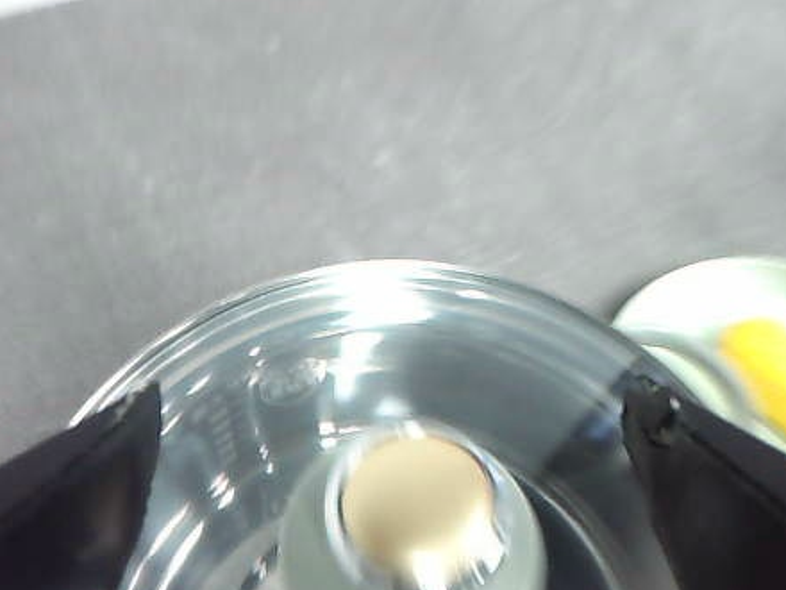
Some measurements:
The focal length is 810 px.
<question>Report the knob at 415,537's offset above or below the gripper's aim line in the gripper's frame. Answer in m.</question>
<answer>0.06 m down</answer>
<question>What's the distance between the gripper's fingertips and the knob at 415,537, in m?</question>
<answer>0.08 m</answer>
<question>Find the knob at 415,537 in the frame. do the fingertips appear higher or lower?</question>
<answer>higher</answer>
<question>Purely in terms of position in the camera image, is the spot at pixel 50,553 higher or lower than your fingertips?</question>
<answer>lower</answer>
